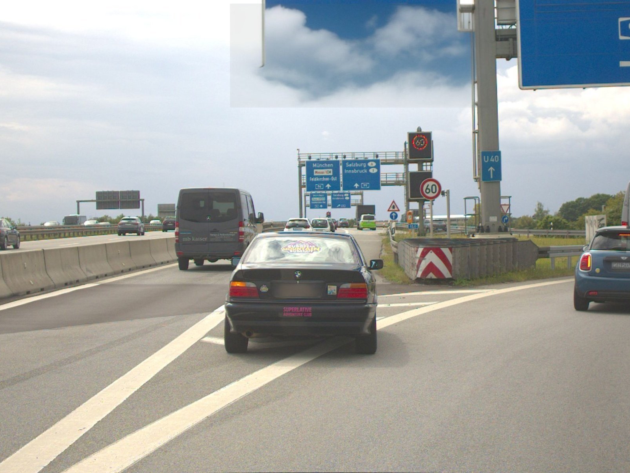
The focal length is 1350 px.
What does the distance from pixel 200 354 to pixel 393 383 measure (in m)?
3.23

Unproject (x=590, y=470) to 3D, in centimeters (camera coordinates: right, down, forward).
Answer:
(168, 142, 822)

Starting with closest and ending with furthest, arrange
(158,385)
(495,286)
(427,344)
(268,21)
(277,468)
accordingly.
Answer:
1. (277,468)
2. (158,385)
3. (427,344)
4. (495,286)
5. (268,21)

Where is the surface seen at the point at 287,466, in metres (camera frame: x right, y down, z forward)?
(-0.17, 1.40, 8.28)

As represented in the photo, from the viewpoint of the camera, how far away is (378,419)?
10.2 m

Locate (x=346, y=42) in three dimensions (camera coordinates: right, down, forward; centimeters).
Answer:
(91, -560, 3929)

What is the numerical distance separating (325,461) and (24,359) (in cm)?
663

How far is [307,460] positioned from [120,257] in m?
27.5

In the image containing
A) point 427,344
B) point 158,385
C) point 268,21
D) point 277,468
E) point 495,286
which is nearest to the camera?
point 277,468

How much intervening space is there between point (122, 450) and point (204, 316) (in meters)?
11.5

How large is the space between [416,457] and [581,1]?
3245cm

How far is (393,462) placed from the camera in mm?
8559

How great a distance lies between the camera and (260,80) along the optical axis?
39.6m

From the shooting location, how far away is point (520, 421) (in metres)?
10.2

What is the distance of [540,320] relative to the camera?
2053 centimetres

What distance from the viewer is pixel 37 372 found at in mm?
13270

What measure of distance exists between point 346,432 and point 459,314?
38.5 ft

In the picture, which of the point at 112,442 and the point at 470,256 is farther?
the point at 470,256

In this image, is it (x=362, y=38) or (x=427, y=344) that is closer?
(x=427, y=344)

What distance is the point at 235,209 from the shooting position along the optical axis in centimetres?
3652

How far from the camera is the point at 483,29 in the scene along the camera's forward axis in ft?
136

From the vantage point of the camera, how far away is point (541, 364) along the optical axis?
564 inches

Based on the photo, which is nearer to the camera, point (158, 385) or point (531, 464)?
point (531, 464)
